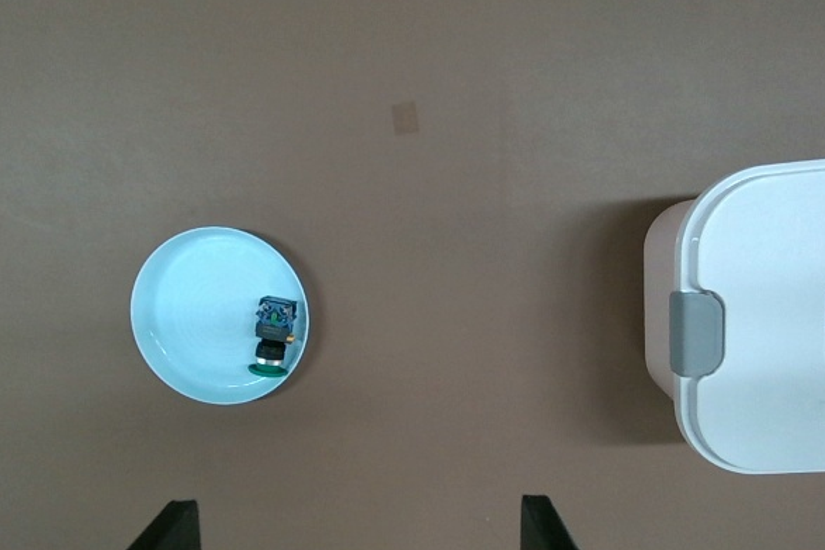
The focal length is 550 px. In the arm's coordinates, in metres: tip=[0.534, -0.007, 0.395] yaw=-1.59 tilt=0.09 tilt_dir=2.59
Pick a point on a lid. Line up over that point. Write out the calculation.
Lid: pixel (756, 334)
Going straight down, the gripper lands at: (406, 296)
Offset right in the image ≈ 0.264 m
Offset up in the image ≈ -0.007 m
Image right, in the arm's axes = (cos(yaw), sin(yaw)) = (cos(-1.59), sin(-1.59)) = (-0.019, -1.000)
Image up, in the arm's axes = (-sin(yaw), cos(yaw)) = (1.000, -0.019)
Move = offset right · image right + offset up · image up = 0.264 · (-0.019, -1.000) + (-0.007) · (1.000, -0.019) = (-0.012, -0.264) m
Goal = tip + move = (0.534, -0.007) + (-0.012, -0.264) = (0.522, -0.271) m
Length of the move = √((-0.012)² + (-0.264)²) = 0.264 m
Lined up before moving (within 0.02 m)? 0.264 ≥ 0.02, so no
